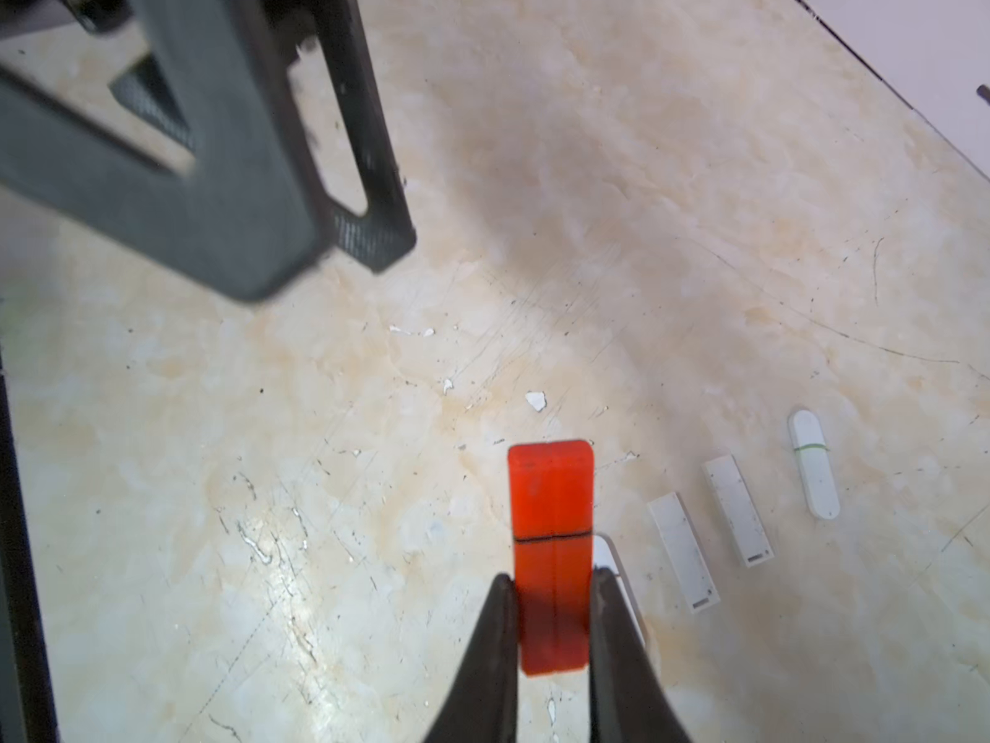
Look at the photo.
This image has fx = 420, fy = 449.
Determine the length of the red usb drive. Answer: approx. 5.0cm
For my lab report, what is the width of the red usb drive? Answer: approx. 1.6cm
